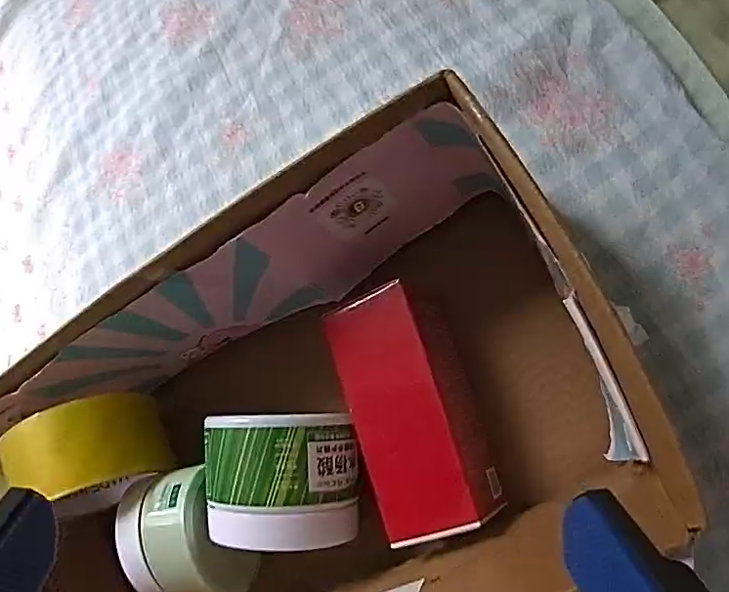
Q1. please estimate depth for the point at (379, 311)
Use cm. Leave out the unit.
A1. 24.7

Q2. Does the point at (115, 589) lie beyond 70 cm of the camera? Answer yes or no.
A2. no

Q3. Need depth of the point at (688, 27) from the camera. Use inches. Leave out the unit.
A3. 10.2

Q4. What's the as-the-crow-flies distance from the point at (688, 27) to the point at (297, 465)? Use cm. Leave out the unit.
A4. 29.0

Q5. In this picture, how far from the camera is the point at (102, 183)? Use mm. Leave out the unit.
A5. 390

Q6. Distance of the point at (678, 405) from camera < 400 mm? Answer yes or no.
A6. yes

